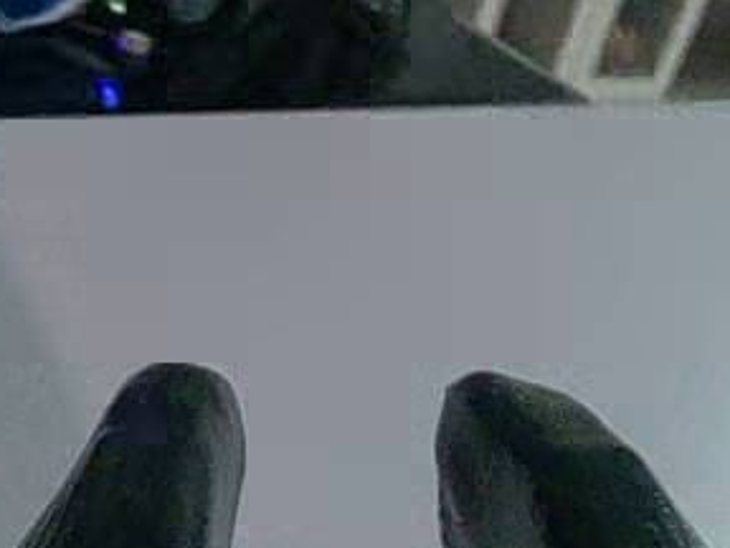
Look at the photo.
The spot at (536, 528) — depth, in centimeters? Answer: Roughly 7.3 centimeters.
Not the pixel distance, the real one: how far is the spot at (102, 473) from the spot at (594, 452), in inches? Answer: Best guess: 1.5 inches.
